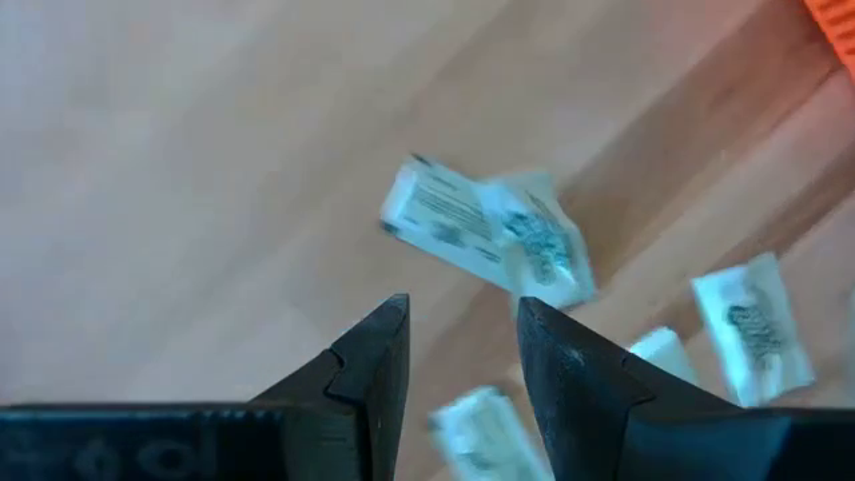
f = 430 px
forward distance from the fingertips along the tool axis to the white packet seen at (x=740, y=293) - 7.3 cm
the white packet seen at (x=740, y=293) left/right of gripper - right
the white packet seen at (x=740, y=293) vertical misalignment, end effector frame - down by 2.8 cm
